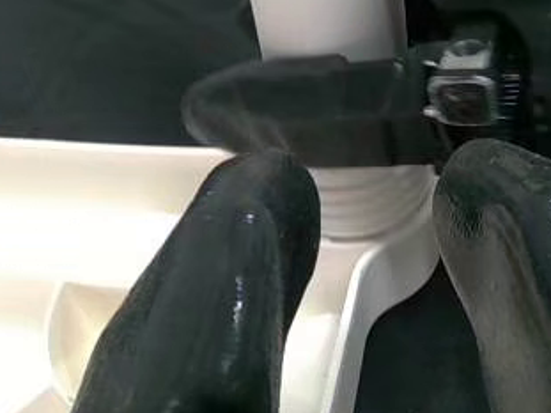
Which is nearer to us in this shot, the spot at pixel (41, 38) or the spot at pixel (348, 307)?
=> the spot at pixel (348, 307)
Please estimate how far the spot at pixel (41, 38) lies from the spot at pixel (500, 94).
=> 275 mm
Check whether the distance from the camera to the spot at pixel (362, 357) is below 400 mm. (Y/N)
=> Y
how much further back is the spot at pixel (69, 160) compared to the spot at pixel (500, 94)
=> 76 mm
